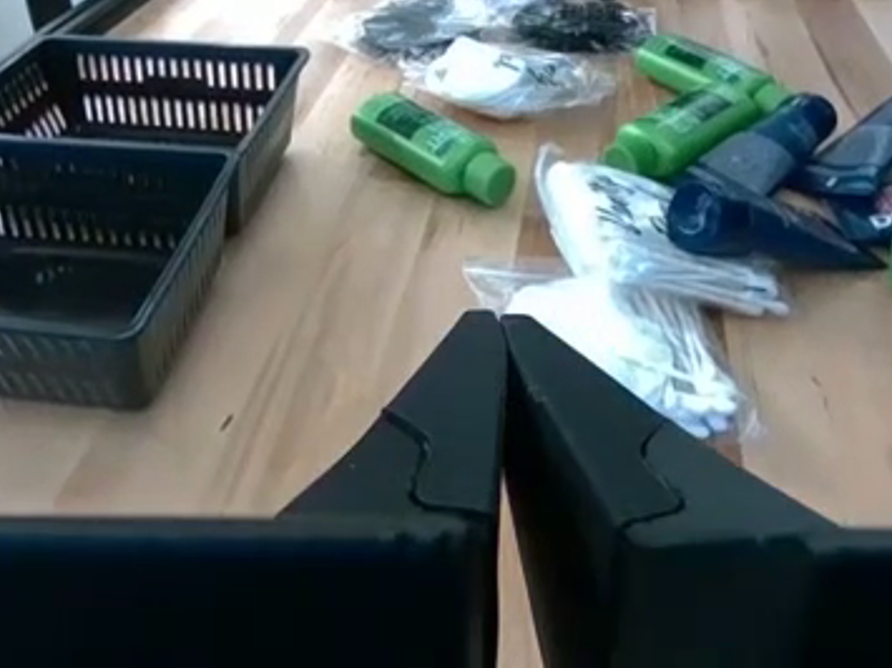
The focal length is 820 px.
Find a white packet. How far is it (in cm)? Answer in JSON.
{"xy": [601, 202], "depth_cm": 34.9}
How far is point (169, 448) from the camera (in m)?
0.29
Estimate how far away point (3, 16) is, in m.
3.26
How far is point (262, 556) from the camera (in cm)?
3.4
